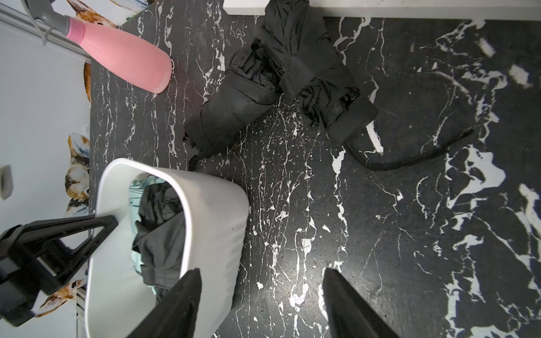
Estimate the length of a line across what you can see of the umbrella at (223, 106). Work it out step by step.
True size: about 15.6 cm
Edge pixels: (187, 140), (269, 64)
Size in the image = sqrt((269 - 187)^2 + (140 - 64)^2) = 112 px
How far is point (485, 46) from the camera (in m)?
0.177
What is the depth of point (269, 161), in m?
0.285
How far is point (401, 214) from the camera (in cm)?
20.6
